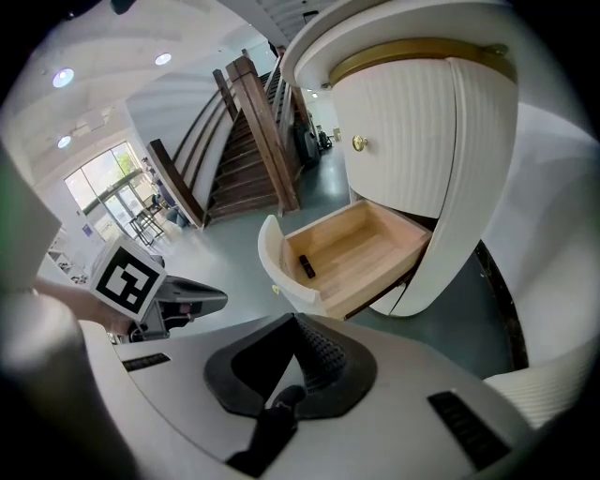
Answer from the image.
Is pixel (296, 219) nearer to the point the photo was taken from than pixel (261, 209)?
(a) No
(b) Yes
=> b
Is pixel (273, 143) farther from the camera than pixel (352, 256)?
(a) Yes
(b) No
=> a
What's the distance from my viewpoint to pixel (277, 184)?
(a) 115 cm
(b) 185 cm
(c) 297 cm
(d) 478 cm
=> a
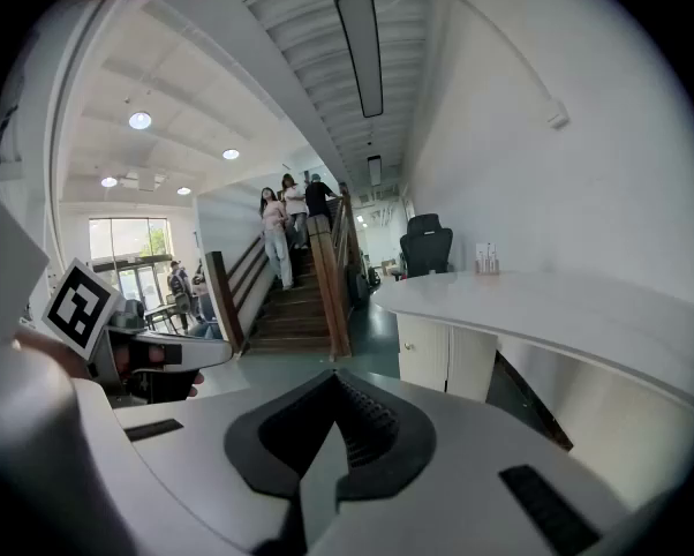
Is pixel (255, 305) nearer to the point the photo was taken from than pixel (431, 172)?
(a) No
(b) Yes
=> a
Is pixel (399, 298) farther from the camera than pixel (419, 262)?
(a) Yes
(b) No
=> b
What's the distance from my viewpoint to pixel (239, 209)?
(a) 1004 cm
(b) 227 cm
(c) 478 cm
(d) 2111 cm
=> b
